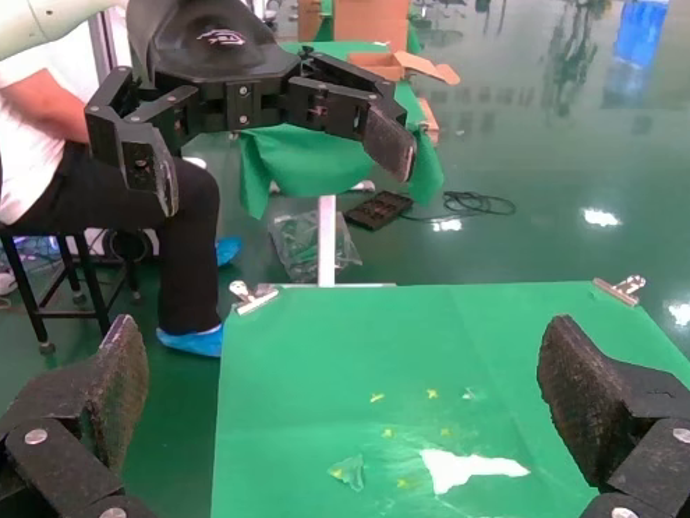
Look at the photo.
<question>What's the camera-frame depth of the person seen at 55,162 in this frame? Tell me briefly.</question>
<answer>Somewhere near 108.4cm.</answer>
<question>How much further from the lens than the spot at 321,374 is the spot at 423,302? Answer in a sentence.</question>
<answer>It's 13.8cm deeper.</answer>
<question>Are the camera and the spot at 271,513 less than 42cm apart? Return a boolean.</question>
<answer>False</answer>
